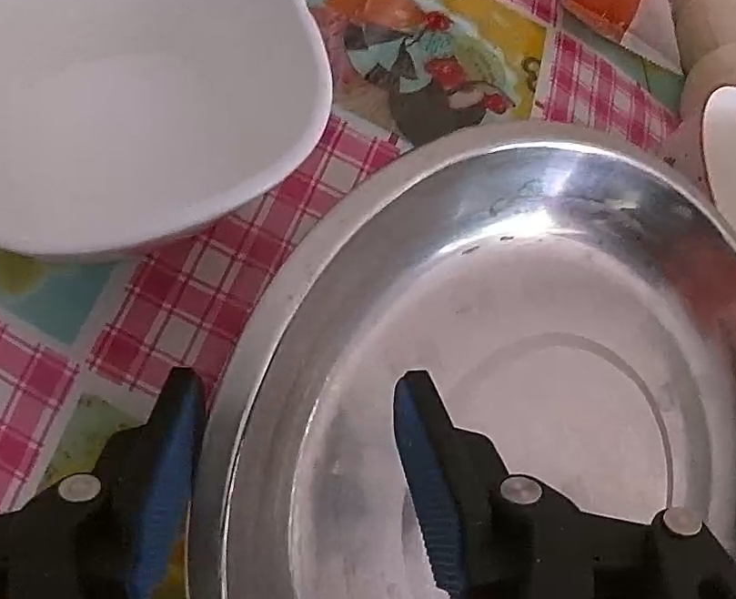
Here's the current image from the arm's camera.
Input: Which is further into the scene, the spot at pixel <618, 537> or the spot at pixel <566, 247>?
[A] the spot at pixel <566, 247>
[B] the spot at pixel <618, 537>
Output: A
Input: How much distance separates the camera from the spot at pixel <440, 358>?
[A] 16 centimetres
[B] 23 centimetres
Output: A
Input: How much farther into the scene does the spot at pixel <256, 282> lie than the spot at pixel <467, 537>?
[A] 5 centimetres
[B] 10 centimetres
Output: B
Input: Distance from the spot at pixel <467, 537> to the spot at pixel <440, 358>?
[A] 4 centimetres
[B] 9 centimetres
Output: B
Input: depth from camera for the spot at pixel <302, 34>
[A] 14 centimetres
[B] 7 centimetres
Output: A
